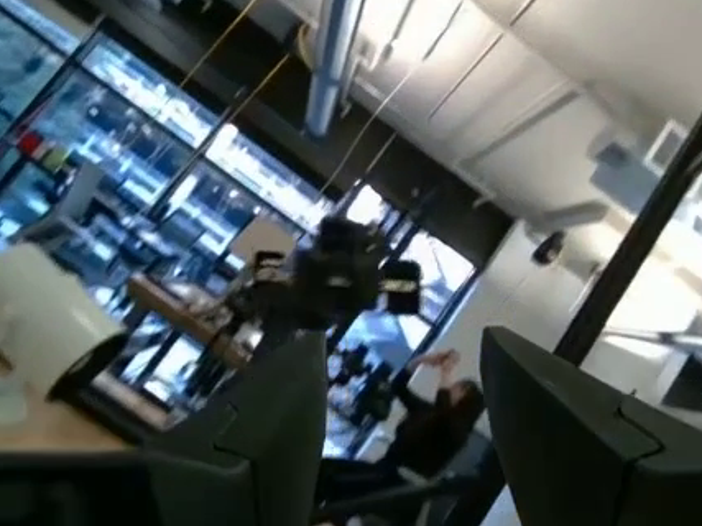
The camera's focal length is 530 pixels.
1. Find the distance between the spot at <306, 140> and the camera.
approx. 455.7 cm
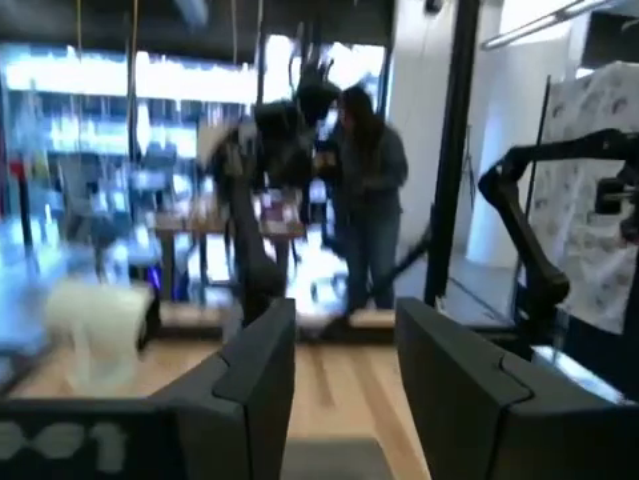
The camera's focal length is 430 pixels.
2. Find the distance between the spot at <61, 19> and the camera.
approx. 389.0 cm
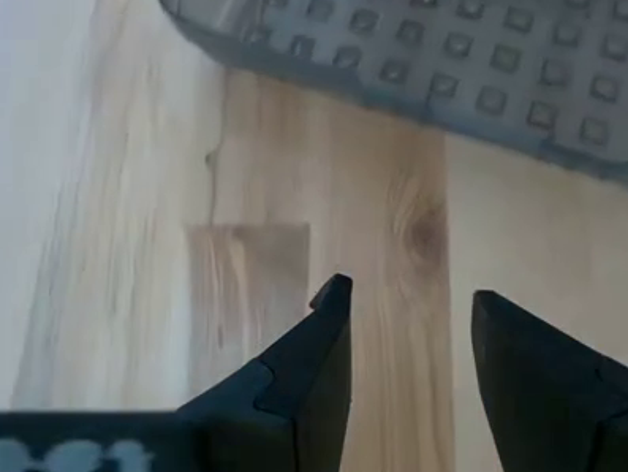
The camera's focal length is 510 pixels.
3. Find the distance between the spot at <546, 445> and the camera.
approx. 6.9 cm
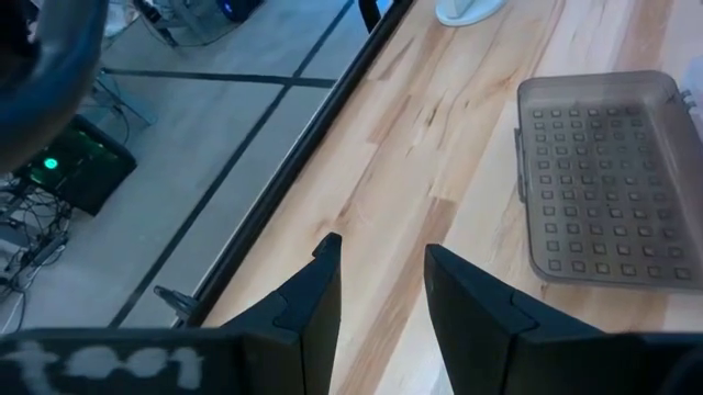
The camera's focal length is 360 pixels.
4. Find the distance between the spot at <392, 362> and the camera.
approx. 31.4 cm
